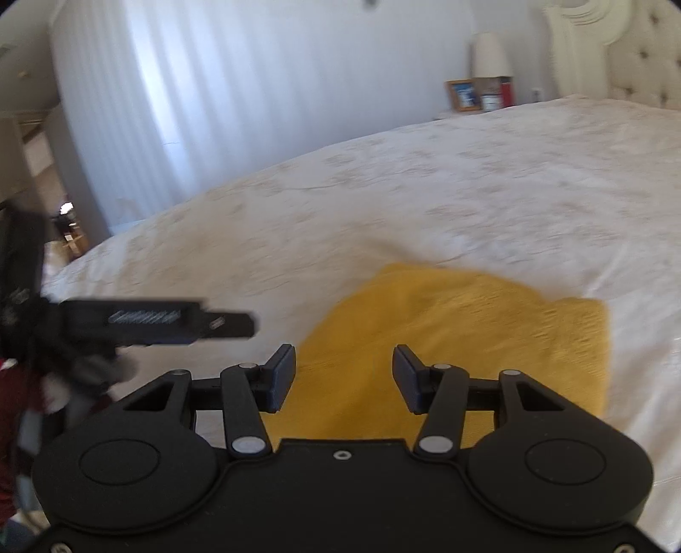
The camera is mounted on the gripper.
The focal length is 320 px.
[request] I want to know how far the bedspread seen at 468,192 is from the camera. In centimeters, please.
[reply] I'd say 41.7 centimeters.
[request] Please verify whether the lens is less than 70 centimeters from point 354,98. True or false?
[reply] false
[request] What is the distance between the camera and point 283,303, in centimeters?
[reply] That's 31.6 centimeters.
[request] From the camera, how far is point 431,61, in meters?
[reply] It's about 1.245 meters away.
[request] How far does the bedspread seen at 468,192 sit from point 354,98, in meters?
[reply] That's roughly 1.070 meters.
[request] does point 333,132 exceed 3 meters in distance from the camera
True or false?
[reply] false
